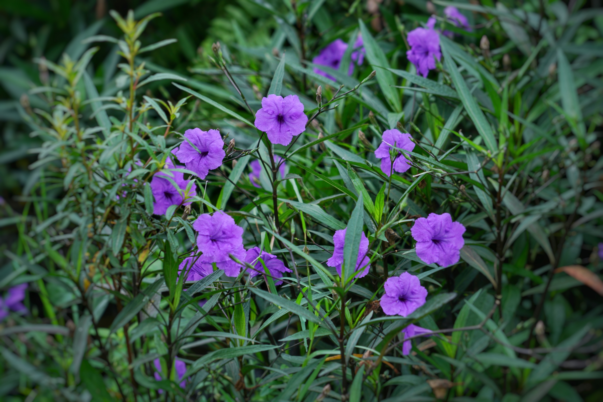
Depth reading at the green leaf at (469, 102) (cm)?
It's roughly 55.1 centimeters from the lens.

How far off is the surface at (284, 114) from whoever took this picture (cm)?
Close to 45.7 centimeters.

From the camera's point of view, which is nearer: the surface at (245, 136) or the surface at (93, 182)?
The surface at (93, 182) is nearer the lens.

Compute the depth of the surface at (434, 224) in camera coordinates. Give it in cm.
The depth is 45.0 centimeters.

